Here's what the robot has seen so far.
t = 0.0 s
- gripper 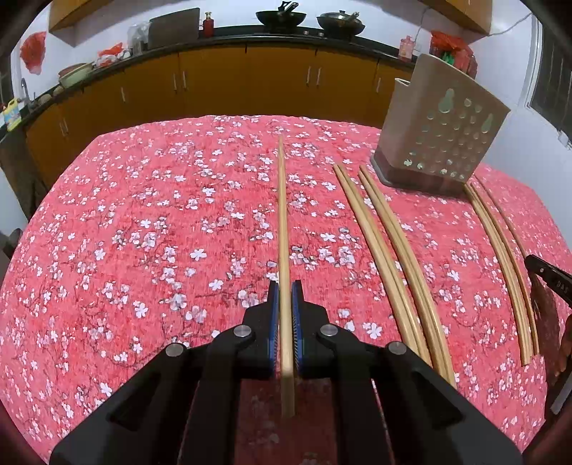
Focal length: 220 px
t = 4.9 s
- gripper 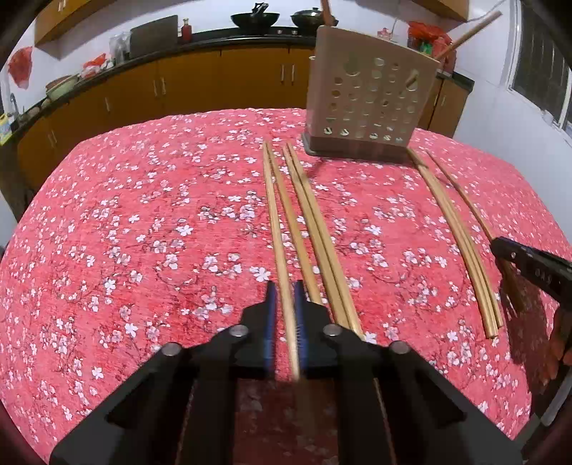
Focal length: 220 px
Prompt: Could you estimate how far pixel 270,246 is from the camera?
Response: 15.2 centimeters

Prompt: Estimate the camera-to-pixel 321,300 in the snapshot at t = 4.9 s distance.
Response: 12.7 centimeters

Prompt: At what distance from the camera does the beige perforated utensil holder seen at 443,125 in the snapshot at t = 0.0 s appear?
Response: 14.9 centimeters

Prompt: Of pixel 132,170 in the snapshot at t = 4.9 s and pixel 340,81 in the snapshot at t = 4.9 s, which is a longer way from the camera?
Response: pixel 132,170 in the snapshot at t = 4.9 s

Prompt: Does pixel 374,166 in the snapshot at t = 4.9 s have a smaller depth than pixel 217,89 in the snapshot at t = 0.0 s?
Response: yep

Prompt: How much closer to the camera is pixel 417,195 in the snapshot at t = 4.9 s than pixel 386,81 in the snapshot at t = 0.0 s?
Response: 81.8 centimeters

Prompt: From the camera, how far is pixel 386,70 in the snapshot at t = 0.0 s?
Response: 96.1 centimeters

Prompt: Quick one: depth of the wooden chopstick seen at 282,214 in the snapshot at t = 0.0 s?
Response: 16.1 centimeters

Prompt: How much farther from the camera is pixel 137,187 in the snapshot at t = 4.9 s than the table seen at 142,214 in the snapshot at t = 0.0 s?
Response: 2.7 centimeters

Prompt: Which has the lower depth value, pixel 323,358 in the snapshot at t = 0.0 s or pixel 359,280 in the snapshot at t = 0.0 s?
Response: pixel 323,358 in the snapshot at t = 0.0 s

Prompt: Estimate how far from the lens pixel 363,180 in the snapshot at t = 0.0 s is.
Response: 20.7 centimeters

